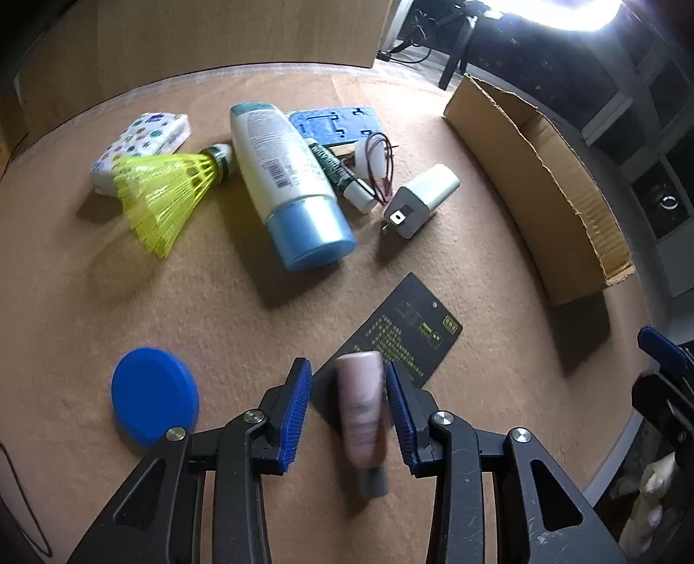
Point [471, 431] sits 7.0cm from the camera.
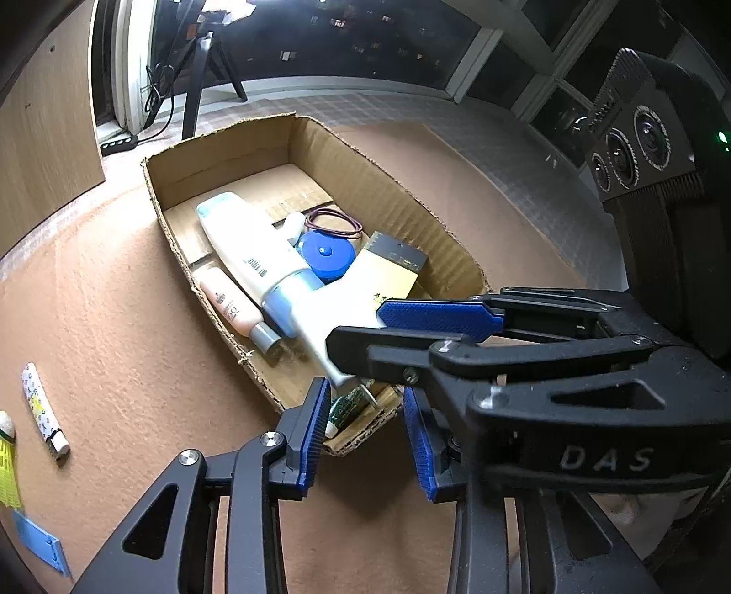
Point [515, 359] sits 6.5cm from the camera.
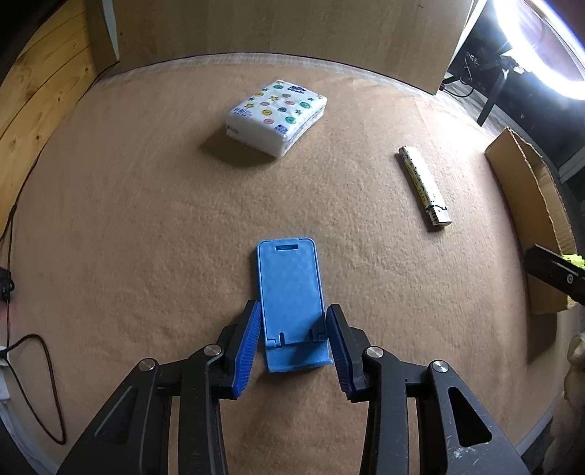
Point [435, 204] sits 16.6cm from the camera.
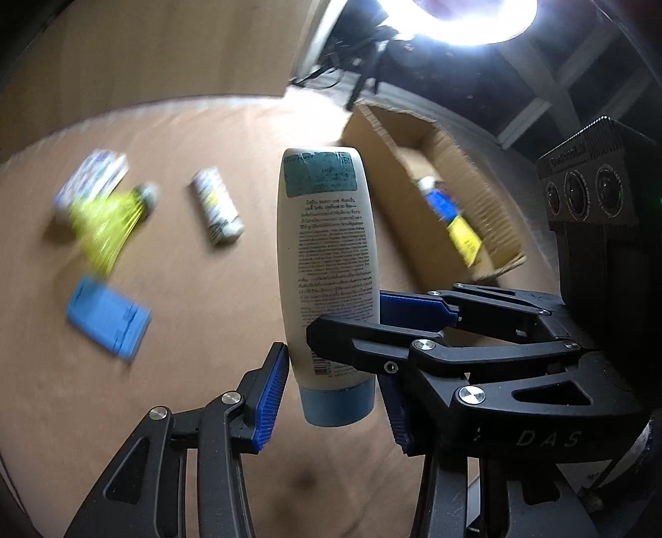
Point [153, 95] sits 23.8cm from the camera.
